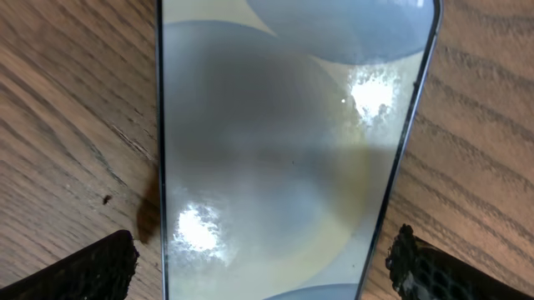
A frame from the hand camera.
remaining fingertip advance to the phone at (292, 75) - 0.014 m
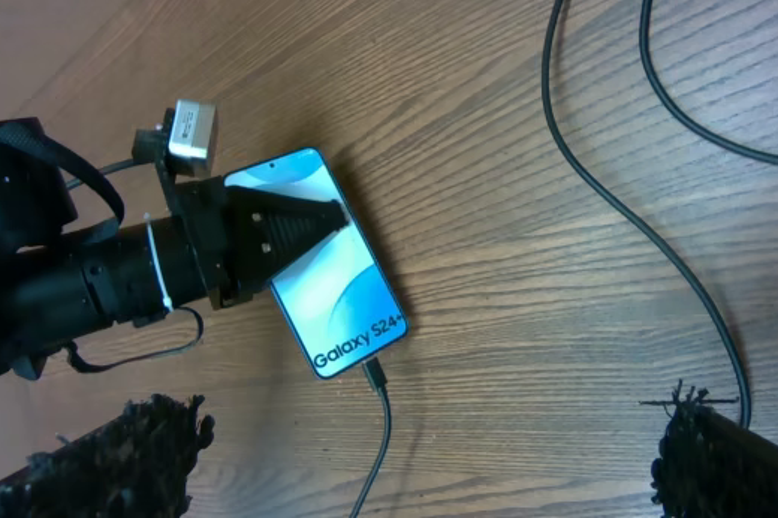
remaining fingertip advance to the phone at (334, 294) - 0.231 m
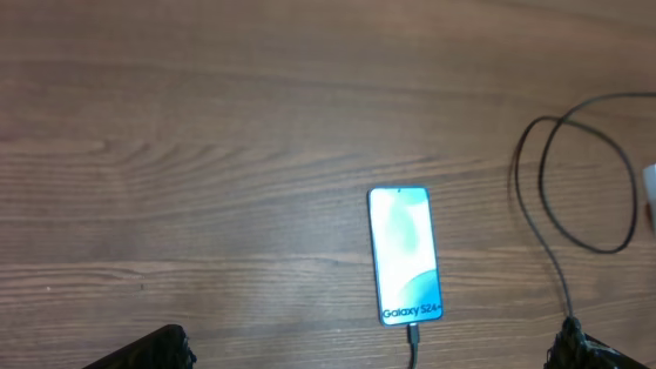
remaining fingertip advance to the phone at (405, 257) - 0.304 m
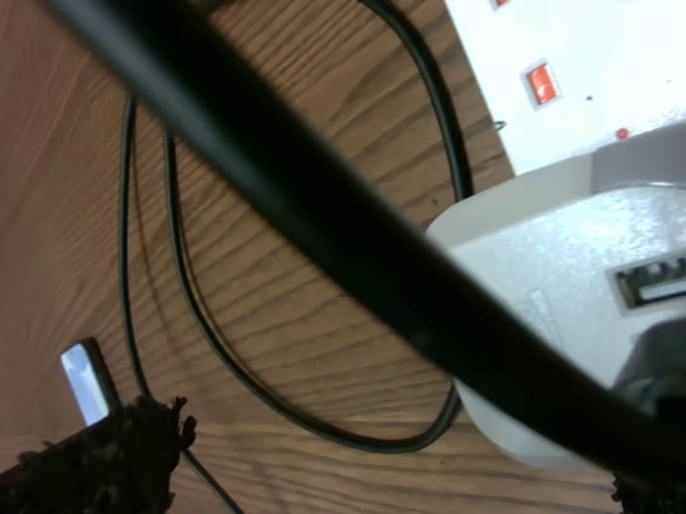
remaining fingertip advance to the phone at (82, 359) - 0.220 m
